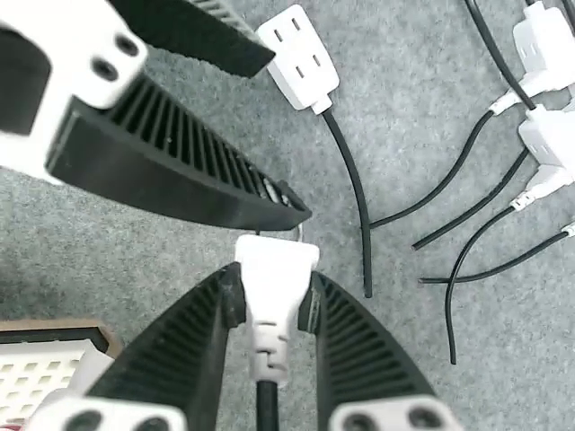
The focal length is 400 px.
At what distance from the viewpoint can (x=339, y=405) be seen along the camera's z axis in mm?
79

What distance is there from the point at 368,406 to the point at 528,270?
0.983 feet

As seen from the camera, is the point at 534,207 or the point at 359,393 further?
the point at 534,207

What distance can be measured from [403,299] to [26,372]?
0.764ft

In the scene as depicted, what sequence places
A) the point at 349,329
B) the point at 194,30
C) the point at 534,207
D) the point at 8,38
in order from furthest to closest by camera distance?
1. the point at 534,207
2. the point at 194,30
3. the point at 349,329
4. the point at 8,38

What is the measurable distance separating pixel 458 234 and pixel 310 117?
0.462 ft

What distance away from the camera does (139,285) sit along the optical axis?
0.776 feet

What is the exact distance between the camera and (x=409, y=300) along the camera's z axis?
291mm

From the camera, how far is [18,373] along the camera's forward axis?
21.1 centimetres

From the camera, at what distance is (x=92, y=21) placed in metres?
0.08

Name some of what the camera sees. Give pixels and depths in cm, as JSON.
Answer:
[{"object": "loose white outlet socket", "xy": [298, 56], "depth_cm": 22.5}, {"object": "white two-prong plug", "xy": [271, 297], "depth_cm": 12.1}]

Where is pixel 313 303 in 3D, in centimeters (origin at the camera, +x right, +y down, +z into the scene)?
(0.5, 2.5, 11.7)

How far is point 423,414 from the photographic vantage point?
0.07 meters

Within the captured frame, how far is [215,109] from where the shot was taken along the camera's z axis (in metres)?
0.23

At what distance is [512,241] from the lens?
0.31 metres

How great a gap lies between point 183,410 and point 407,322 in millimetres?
242

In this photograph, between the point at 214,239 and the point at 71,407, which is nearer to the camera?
the point at 71,407

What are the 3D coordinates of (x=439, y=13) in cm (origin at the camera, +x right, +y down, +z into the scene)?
(9.5, -13.4, 26.9)
